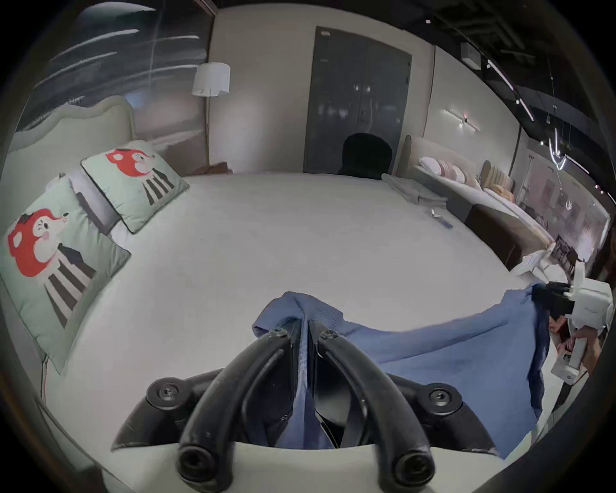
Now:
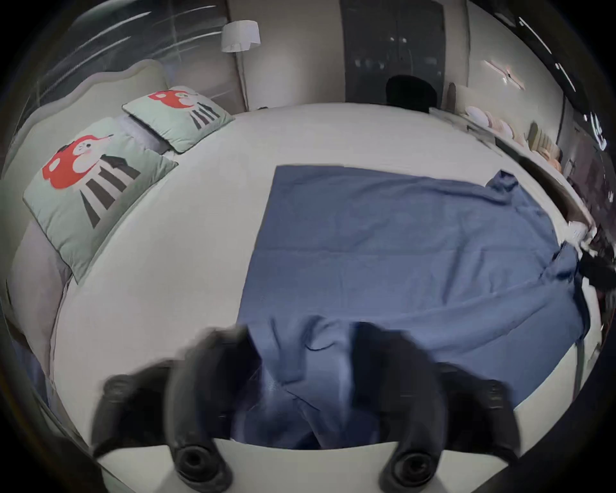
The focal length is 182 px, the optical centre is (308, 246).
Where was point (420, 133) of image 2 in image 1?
[365, 222]
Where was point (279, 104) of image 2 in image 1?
[240, 155]
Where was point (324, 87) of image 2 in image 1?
[285, 136]
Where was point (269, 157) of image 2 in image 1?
[211, 279]
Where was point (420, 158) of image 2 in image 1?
[357, 274]
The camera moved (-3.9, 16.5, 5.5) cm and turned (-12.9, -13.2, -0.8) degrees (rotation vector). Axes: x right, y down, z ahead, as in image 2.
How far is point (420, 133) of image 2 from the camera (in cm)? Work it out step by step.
Same point in image 1: (365, 222)
Lens distortion: too large to triangulate
Depth ≈ 44.1 cm
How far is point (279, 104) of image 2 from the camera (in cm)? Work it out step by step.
Same point in image 1: (240, 155)
Lens distortion: too large to triangulate
Depth ≈ 194.4 cm
